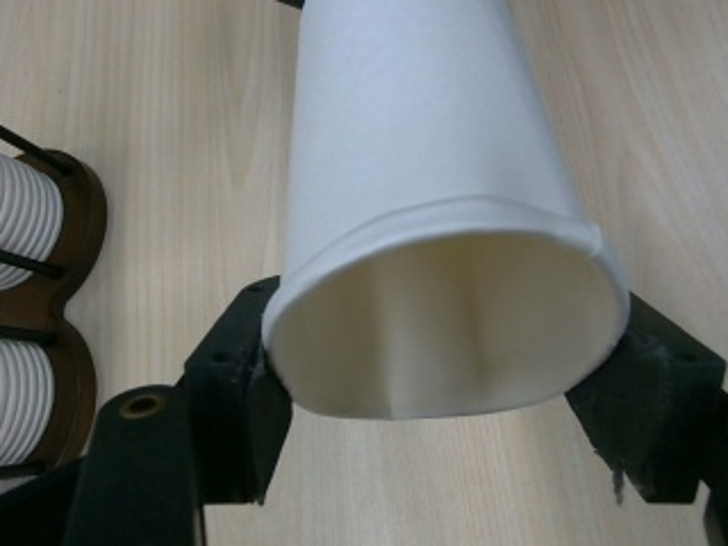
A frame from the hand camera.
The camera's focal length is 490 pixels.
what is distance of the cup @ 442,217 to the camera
Somewhere near 5.6 cm.
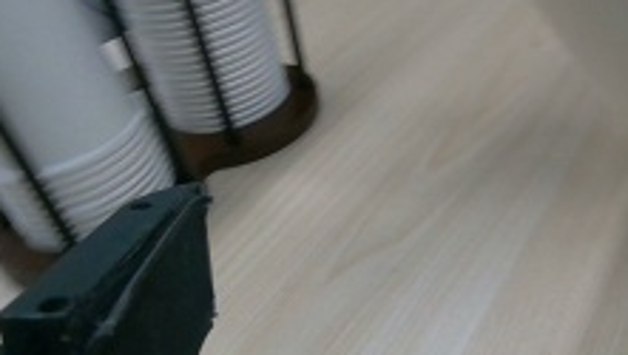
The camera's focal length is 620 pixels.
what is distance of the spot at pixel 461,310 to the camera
Somewhere near 24.1 cm.
